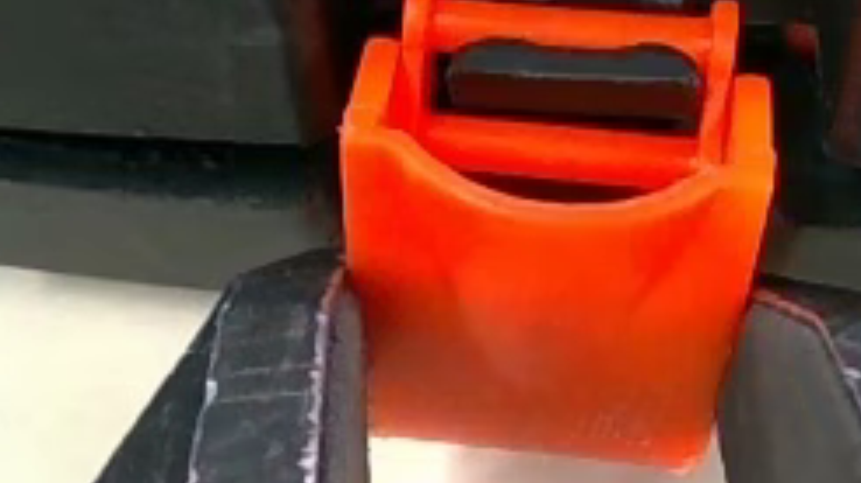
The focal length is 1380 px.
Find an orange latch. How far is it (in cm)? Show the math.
Pixel: (565, 320)
Endpoints: (344, 204), (759, 238)
Span in the image = √((759 − 344)² + (238 − 204)²) = 416 px
Real span ≈ 2.6 cm
Depth = focal length × real span ÷ span in the image = 1380 × 2.6 ÷ 416 = 8.6 cm
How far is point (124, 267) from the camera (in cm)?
12.5
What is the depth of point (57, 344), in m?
0.136
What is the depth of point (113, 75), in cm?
9.1
